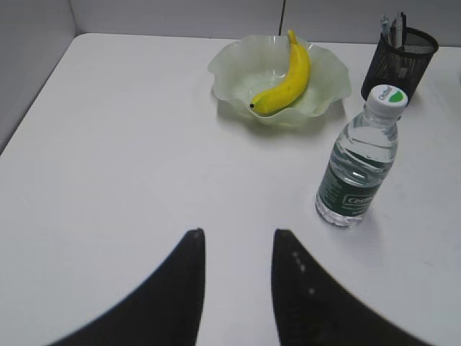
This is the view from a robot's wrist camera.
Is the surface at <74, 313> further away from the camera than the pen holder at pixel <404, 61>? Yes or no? No
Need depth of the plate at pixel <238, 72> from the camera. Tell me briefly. Roughly 594 millimetres.
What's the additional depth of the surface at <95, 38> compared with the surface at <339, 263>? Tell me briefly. About 303 millimetres.
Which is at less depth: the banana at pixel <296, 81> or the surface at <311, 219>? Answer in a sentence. The surface at <311, 219> is the nearer one.
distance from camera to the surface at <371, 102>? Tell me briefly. Roughly 311 millimetres from the viewpoint.
